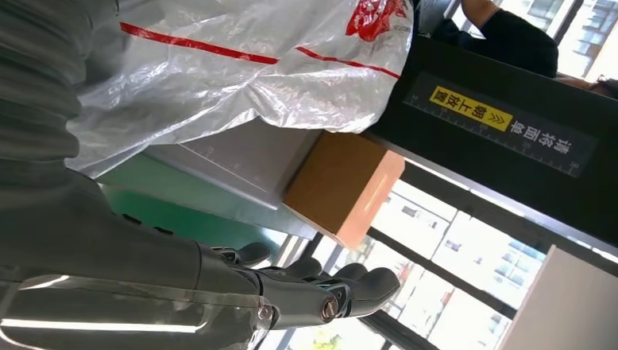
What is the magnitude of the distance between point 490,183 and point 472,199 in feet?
9.95

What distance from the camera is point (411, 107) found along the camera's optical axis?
410 mm

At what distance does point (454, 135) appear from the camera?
0.39m

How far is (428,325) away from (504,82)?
2.98m

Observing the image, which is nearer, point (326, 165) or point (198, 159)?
point (198, 159)

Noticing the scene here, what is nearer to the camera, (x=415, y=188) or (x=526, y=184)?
(x=526, y=184)

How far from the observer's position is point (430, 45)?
42.1cm

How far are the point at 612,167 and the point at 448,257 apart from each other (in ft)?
9.69

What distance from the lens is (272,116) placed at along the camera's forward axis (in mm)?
270

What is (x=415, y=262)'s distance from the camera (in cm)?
310.1

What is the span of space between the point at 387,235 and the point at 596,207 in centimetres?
300.9

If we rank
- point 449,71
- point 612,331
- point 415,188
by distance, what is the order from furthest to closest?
point 415,188
point 612,331
point 449,71

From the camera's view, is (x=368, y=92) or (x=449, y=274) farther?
(x=449, y=274)

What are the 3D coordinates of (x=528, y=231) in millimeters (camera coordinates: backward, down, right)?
(-2877, 483, 1864)

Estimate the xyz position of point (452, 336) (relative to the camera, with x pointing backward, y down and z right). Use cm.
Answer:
(-281.1, 134.7, 119.4)

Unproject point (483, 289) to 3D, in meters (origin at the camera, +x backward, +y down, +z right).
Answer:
(-2.866, 0.973, 1.477)

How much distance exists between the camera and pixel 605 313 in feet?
7.47

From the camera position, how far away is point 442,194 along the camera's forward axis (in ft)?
10.50

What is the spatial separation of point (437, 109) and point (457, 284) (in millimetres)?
2957

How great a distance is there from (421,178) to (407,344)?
4.882 ft

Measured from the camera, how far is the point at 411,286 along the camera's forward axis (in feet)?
9.97

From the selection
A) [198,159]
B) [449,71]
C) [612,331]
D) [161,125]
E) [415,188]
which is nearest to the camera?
[161,125]

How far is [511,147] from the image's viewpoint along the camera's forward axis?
36.8 cm
